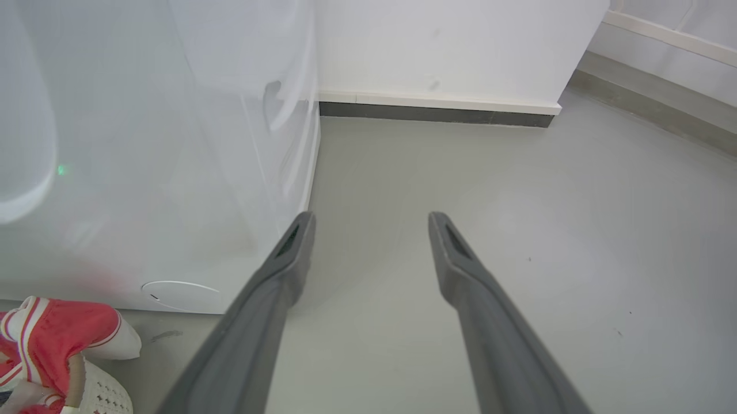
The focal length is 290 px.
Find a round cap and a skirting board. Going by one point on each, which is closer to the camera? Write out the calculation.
Round cap: at (172, 293), depth ≈ 35.6 cm
Skirting board: at (438, 106), depth ≈ 80.3 cm
Depths: 35.6 < 80.3
Closer to the camera: round cap
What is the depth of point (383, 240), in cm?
56.4
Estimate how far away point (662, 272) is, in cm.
53.7
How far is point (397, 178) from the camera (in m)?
0.686
